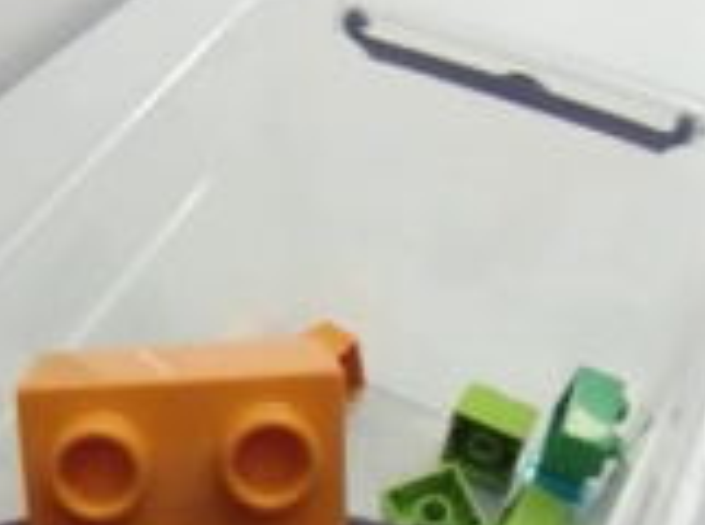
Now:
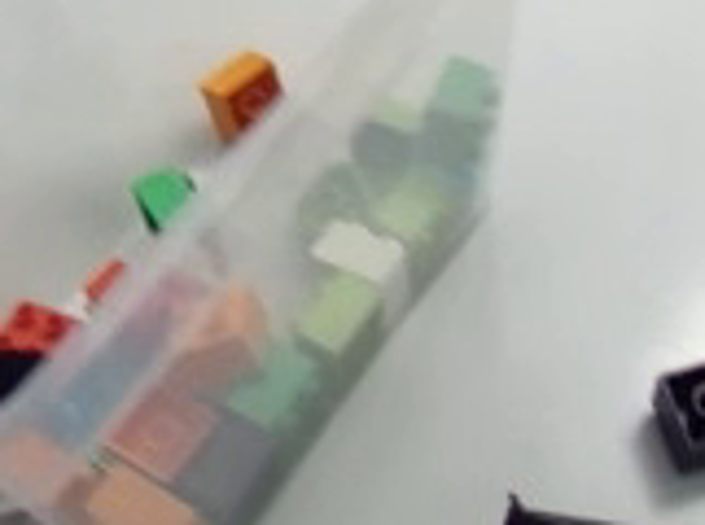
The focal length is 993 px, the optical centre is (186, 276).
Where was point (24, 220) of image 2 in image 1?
out of view
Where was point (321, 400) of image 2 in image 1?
out of view
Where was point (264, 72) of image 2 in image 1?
[347, 347]
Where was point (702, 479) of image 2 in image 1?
out of view
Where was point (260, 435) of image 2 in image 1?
out of view
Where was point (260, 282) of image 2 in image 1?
out of view
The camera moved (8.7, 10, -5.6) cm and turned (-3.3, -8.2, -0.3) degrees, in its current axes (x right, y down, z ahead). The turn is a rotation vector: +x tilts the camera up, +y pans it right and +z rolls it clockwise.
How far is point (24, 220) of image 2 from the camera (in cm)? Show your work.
Match in image 1: out of view, so can't triangulate
Depth by eye ≈ 40.0 cm
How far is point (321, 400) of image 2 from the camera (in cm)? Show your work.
Match in image 1: out of view, so can't triangulate
Depth by eye ≈ 34.6 cm
